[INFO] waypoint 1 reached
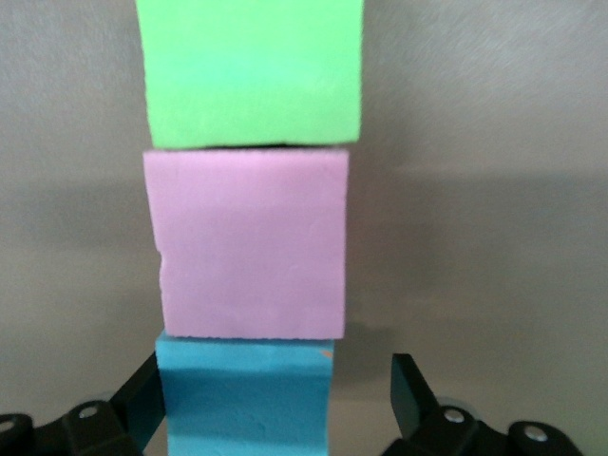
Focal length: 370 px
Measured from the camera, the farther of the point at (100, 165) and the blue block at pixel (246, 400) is the point at (100, 165).
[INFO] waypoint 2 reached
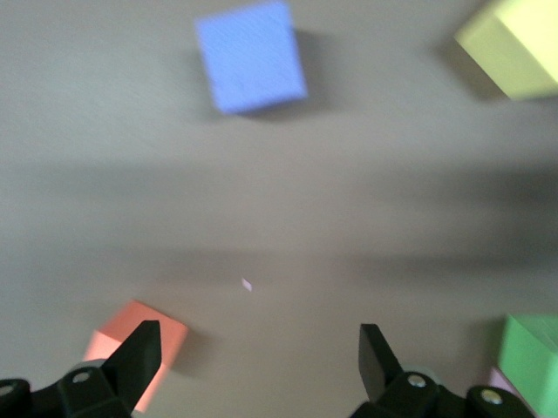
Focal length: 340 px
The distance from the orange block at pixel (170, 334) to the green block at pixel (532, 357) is 32.0 cm.
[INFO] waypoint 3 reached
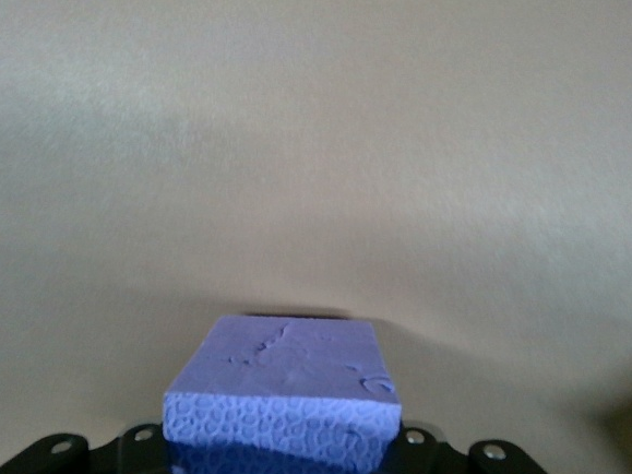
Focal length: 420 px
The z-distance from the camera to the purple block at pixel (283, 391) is 11.0 cm.
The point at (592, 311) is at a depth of 18.0 cm.
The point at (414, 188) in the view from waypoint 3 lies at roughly 17.5 cm from the camera.
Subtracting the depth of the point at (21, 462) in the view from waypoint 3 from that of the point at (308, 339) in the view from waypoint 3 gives 5.0 cm.
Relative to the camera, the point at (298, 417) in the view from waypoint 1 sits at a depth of 13.1 cm.
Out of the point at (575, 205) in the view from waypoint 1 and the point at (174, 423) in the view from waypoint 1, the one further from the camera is the point at (575, 205) in the view from waypoint 1.
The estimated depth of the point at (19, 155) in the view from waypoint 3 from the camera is 17.5 cm.
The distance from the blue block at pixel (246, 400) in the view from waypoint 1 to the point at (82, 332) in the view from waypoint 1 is 11.1 cm.
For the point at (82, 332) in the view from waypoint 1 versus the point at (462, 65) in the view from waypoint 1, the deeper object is the point at (82, 332) in the view from waypoint 1.
